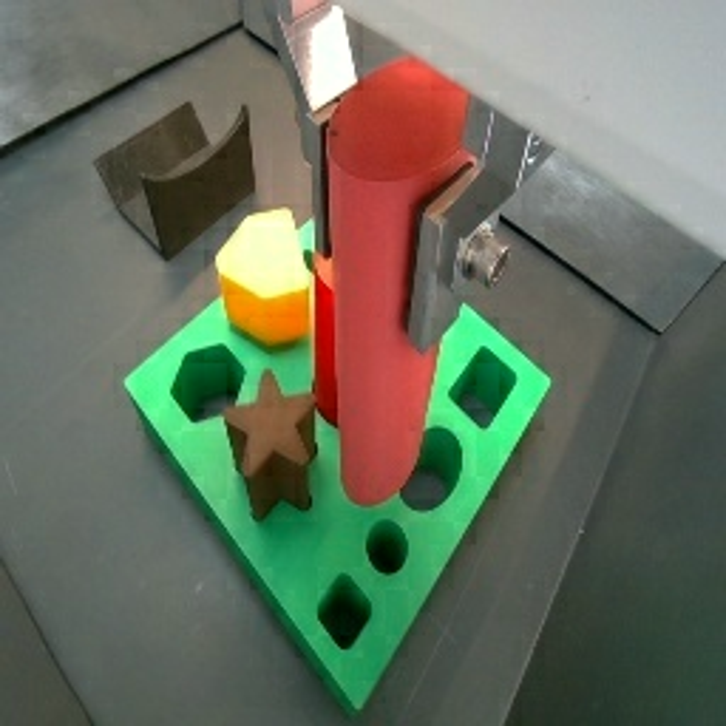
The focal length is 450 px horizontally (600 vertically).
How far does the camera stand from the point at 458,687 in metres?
0.291

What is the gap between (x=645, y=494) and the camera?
1.009ft

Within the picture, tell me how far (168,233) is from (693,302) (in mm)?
506

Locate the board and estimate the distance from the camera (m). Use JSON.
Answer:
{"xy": [497, 469], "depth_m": 0.309}

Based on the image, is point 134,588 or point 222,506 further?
point 134,588

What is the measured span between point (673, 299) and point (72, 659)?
1.812ft

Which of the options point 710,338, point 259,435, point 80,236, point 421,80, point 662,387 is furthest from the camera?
point 80,236

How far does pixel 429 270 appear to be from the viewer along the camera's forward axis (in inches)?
5.04

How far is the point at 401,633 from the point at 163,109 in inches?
21.07

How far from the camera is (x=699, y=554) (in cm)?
24.0

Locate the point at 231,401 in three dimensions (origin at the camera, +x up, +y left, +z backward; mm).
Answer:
(-22, 103, -372)

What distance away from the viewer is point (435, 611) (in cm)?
31.2

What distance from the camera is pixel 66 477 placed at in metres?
0.335

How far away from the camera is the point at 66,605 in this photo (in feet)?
0.972

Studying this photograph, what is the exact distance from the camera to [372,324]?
0.509 feet

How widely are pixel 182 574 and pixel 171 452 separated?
0.223 feet

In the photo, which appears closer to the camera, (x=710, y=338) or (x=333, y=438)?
(x=333, y=438)

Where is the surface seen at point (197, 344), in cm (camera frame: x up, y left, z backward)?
(1.2, 12.0, -33.7)
